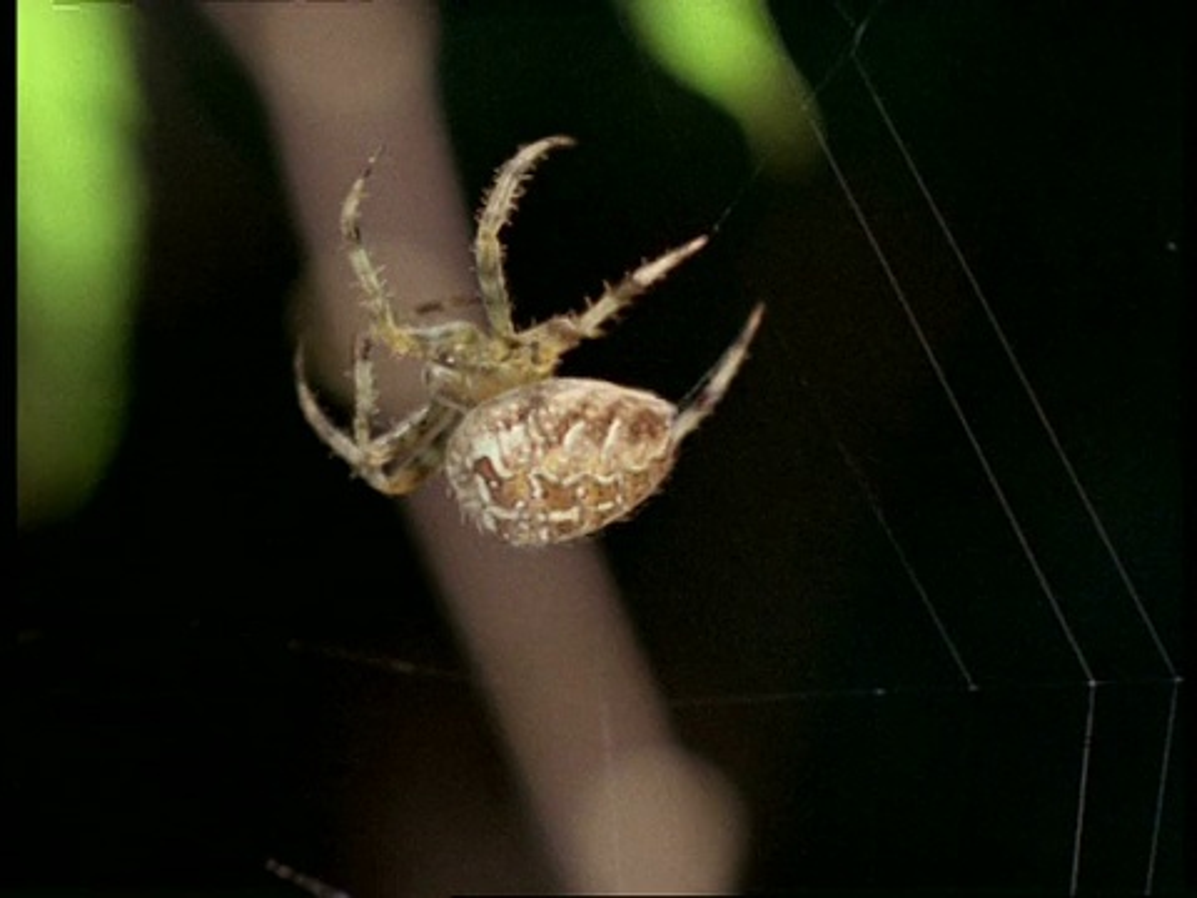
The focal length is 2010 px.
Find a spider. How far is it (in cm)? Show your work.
Position in the image: (514, 392)
Edge pixels: (300, 352), (674, 452)
Apparent span = sqrt((674 - 300)**2 + (452 - 352)**2) = 387 px
Real span ~ 1.9 cm
Depth = focal length * real span / apparent span = 2010 * 1.9 / 387 = 9.9 cm
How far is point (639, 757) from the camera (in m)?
0.120
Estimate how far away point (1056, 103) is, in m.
0.113
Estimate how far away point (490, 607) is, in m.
0.118
